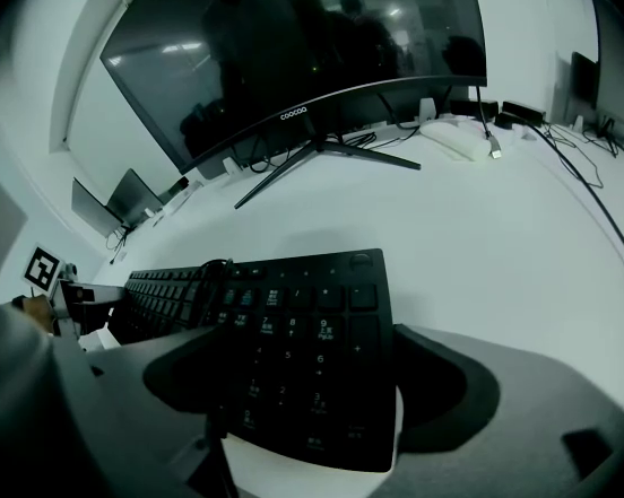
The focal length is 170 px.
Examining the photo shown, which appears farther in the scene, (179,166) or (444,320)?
(179,166)

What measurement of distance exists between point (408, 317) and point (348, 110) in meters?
0.42

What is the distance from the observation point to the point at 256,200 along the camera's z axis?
1.001 feet

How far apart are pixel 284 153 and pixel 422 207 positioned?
39.3 centimetres

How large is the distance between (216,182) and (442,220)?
0.62 meters

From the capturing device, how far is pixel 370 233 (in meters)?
0.17

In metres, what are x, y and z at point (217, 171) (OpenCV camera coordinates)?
(-0.305, -0.251, 0.477)

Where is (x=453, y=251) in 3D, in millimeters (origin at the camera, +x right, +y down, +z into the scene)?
(127, 3, 129)

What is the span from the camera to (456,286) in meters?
0.11

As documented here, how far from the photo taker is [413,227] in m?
0.16

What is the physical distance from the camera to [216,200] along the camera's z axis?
15.53 inches

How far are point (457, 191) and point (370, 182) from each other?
0.11 metres

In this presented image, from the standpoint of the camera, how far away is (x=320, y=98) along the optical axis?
197mm

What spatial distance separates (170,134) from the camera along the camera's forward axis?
0.25m

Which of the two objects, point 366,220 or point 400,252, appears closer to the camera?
point 400,252

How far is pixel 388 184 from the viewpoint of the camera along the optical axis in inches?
8.21

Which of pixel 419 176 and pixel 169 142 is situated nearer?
pixel 419 176
